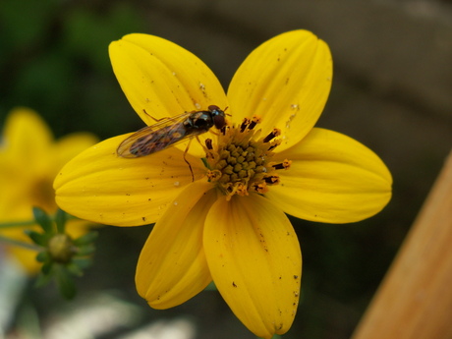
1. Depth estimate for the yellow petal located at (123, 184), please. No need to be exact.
approximately 0.06 m
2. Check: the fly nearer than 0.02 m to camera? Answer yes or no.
no
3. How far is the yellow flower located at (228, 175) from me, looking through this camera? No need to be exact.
approximately 0.06 m
